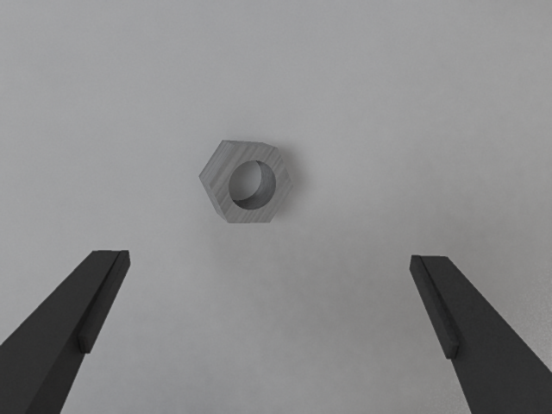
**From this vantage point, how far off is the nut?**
172 mm

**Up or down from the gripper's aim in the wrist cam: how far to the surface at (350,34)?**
up: 37 mm

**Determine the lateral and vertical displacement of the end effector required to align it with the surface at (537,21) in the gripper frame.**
right: 112 mm; up: 37 mm

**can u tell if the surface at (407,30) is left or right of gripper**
right

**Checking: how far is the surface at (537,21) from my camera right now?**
210 mm

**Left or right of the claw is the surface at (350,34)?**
right

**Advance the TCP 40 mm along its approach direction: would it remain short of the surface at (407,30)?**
yes

